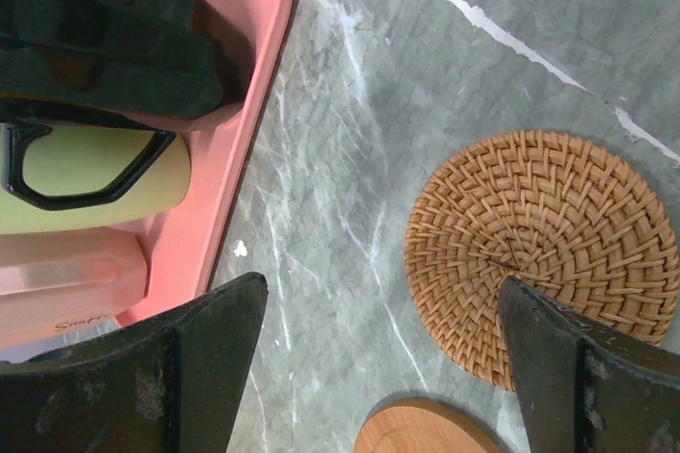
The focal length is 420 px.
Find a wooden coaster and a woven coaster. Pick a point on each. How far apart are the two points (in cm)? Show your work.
Wooden coaster: pixel (416, 431), depth ≈ 18.2 cm
Woven coaster: pixel (537, 210), depth ≈ 14.1 cm
Difference across the image ≈ 10.3 cm
Depth difference = 18.2 − 14.1 = 4.1 cm
Total distance = √(difference across the image² + depth difference²) = √(10.3² + 4.1²) = 11.1 cm
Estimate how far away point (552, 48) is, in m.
0.143
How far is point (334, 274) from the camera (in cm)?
21.2
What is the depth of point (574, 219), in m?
0.135
